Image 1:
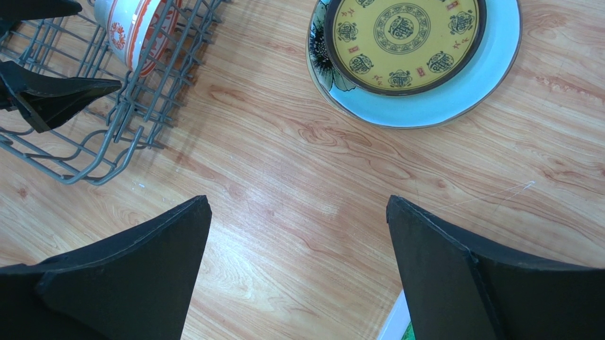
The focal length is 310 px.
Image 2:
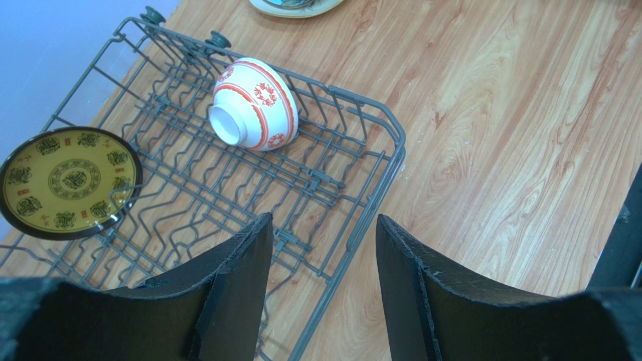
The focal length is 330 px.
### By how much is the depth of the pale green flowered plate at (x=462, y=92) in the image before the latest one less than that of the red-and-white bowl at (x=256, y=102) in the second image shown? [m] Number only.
0.061

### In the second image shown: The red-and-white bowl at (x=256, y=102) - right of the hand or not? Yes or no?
no

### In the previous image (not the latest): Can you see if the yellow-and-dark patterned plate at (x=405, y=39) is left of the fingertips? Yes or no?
no

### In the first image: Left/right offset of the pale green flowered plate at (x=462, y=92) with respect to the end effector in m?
0.153 right

